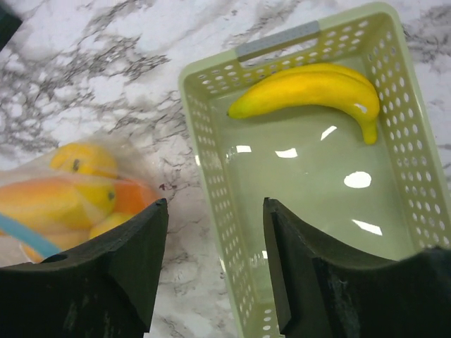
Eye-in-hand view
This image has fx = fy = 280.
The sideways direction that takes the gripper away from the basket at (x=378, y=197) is left.
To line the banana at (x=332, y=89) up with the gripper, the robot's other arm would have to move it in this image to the left.
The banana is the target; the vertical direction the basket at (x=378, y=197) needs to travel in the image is up.
